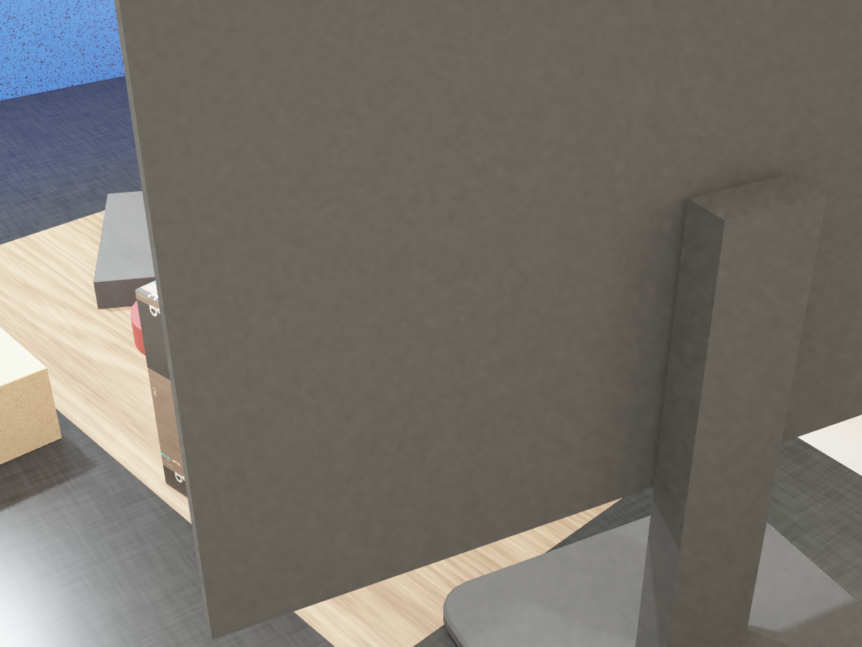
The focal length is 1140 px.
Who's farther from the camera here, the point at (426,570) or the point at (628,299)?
point at (426,570)
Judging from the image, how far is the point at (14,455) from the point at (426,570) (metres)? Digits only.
0.310
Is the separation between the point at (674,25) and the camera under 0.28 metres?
No
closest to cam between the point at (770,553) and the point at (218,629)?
point at (218,629)
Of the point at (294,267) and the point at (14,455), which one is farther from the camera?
point at (14,455)
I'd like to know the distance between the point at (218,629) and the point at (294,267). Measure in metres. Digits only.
0.168
